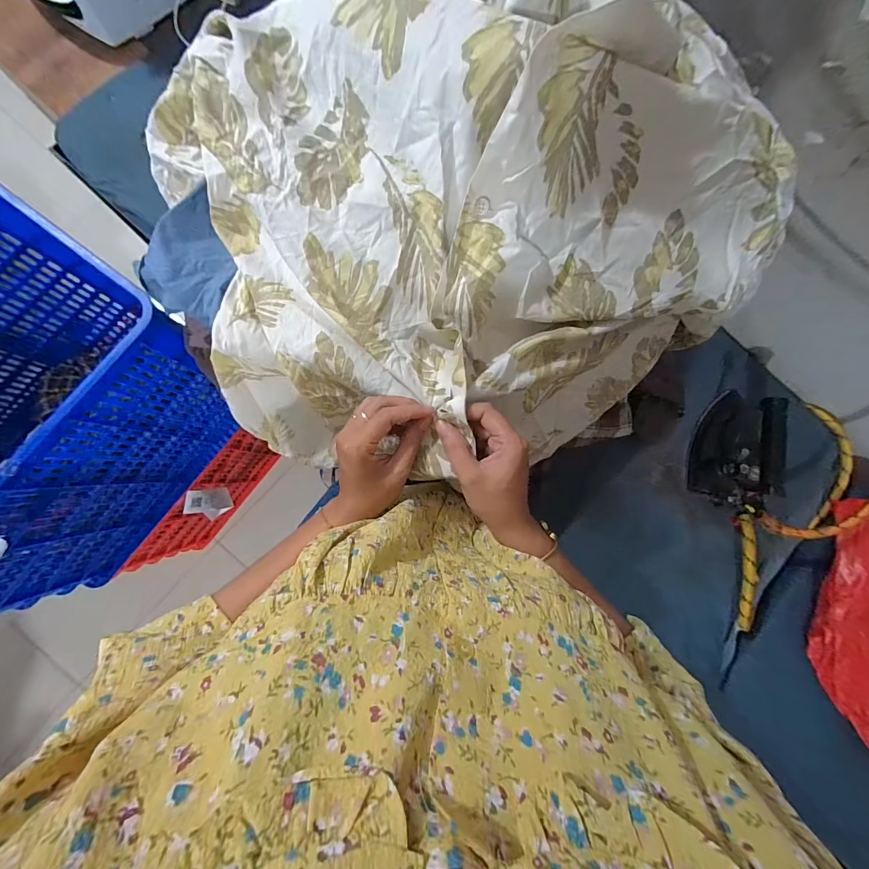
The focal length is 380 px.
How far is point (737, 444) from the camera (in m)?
0.587
